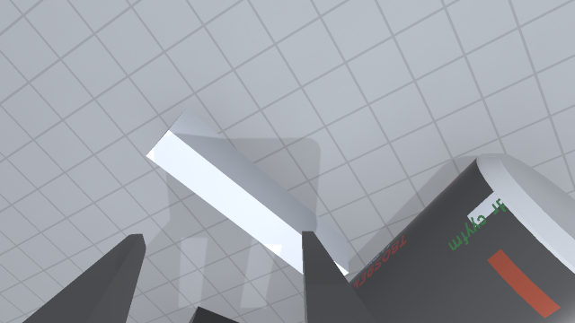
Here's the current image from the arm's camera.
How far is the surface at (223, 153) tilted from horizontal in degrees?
90°.
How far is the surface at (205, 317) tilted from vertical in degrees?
0°.
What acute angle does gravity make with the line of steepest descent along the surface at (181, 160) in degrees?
90°.
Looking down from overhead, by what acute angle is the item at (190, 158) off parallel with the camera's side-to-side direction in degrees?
43°.
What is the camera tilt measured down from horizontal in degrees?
61°.
